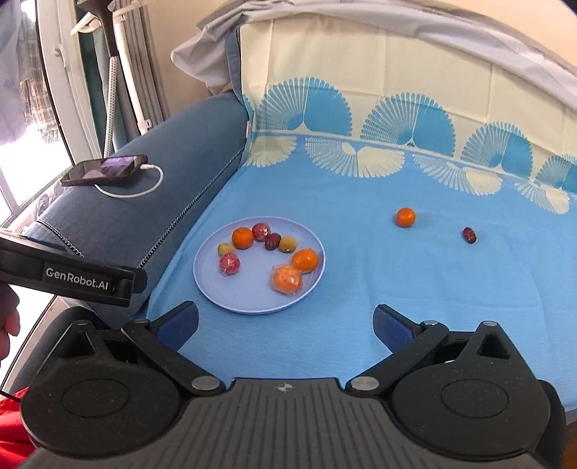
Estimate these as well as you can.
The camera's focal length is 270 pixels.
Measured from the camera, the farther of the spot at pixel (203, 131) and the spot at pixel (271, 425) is the spot at pixel (203, 131).
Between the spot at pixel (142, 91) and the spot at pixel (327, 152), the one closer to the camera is the spot at pixel (327, 152).
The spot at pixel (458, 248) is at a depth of 42.5 centimeters.
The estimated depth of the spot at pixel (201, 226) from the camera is 49.1 centimeters.
